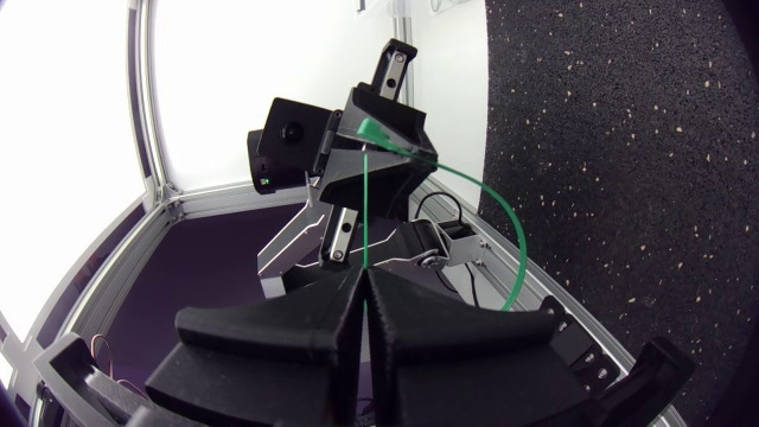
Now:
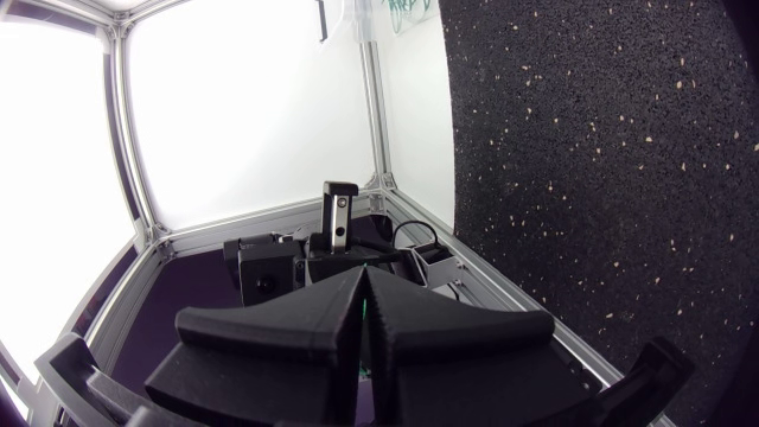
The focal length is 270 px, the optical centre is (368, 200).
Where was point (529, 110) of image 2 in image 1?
[568, 93]
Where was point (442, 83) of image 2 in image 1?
[480, 62]
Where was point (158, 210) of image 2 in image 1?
[171, 169]
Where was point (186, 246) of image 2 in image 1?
[196, 207]
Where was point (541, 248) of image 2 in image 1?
[570, 229]
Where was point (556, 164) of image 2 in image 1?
[592, 146]
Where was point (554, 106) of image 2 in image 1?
[593, 91]
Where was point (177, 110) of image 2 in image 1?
[201, 69]
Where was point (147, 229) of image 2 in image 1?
[158, 188]
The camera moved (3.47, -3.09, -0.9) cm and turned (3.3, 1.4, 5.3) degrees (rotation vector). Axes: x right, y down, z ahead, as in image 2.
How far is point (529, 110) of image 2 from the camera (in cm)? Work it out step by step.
Match in image 1: (568, 93)
Lens distortion: too large to triangulate
Estimated depth ~ 25.6 cm
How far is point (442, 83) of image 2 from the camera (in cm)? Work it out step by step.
Match in image 1: (480, 62)
Lens distortion: too large to triangulate
Estimated depth ~ 42.9 cm
